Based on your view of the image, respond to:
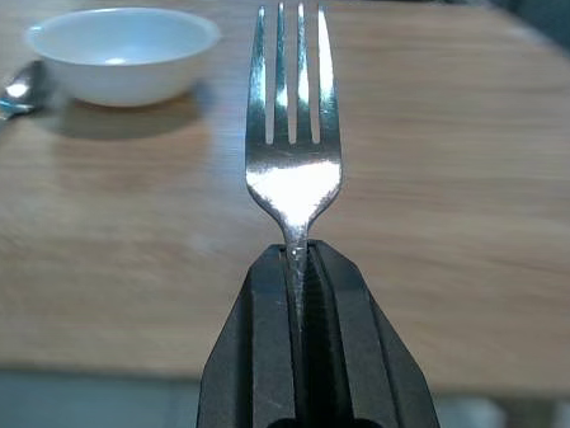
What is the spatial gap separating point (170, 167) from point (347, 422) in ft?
0.911

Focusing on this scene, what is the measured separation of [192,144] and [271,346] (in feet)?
0.964

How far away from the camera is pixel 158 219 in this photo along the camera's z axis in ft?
0.932

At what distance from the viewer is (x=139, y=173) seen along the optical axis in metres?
0.319

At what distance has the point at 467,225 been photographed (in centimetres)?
31.0

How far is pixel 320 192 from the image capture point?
0.120 meters

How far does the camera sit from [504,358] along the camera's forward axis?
0.778 feet

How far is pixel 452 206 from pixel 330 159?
0.709ft

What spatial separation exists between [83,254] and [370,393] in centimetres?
21.8

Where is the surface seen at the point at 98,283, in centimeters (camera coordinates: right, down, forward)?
(-9.0, 3.4, 24.2)

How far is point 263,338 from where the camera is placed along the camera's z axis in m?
0.076

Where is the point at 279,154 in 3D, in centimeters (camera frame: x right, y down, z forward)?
(-0.1, -1.5, 12.9)

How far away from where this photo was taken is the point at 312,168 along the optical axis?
125mm

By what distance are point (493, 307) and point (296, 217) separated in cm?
18.1

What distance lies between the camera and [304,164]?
0.414ft

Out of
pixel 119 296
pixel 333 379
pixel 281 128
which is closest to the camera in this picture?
pixel 333 379

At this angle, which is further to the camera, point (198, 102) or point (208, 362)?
point (198, 102)

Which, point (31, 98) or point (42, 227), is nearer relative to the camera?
point (42, 227)

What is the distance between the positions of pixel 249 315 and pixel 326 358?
0.013 metres

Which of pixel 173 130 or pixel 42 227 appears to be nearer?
pixel 42 227

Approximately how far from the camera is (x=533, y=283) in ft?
0.909

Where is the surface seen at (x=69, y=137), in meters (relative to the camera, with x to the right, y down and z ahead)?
(-0.151, -0.053, 0.346)

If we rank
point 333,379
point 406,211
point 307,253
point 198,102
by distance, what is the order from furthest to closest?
point 198,102 → point 406,211 → point 307,253 → point 333,379
